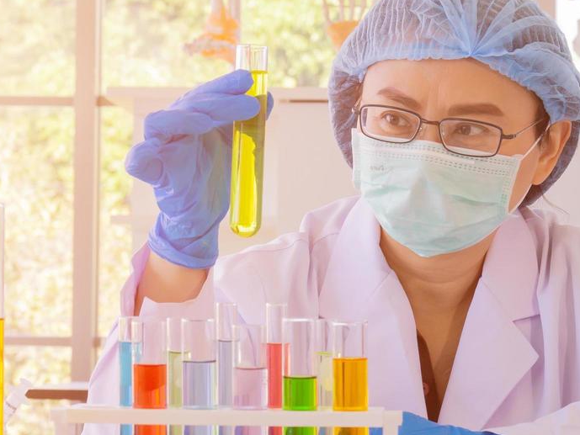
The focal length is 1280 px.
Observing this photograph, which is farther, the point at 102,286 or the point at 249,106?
the point at 102,286

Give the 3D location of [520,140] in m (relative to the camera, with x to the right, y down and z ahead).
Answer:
(0.32, -0.11, 1.77)

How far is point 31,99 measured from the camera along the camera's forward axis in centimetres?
372

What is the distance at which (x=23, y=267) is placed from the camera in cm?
381

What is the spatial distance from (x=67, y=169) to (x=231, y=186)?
249 centimetres

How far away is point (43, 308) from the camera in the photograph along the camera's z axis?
149 inches

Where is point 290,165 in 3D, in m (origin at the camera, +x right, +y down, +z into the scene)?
(0.00, -0.12, 3.04)

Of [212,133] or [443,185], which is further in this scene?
[443,185]

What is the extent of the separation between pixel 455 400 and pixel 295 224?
1.35m

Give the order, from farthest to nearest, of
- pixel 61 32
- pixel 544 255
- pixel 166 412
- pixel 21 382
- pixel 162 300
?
pixel 61 32 → pixel 544 255 → pixel 162 300 → pixel 21 382 → pixel 166 412

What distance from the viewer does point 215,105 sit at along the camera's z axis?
1334 millimetres

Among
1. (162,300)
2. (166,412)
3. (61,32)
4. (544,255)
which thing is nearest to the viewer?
(166,412)

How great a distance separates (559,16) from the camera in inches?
140

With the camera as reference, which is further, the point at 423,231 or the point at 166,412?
the point at 423,231

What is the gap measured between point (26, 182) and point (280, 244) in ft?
6.83

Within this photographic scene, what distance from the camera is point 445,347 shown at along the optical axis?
5.98 ft

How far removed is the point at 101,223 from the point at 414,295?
204 cm

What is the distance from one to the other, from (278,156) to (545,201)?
966mm

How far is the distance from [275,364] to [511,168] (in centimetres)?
75

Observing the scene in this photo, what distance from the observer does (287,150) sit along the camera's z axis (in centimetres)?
305

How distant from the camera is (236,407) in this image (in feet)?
3.50

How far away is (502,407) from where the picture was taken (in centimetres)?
172

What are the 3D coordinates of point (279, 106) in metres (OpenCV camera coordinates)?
(-0.03, -0.27, 3.08)
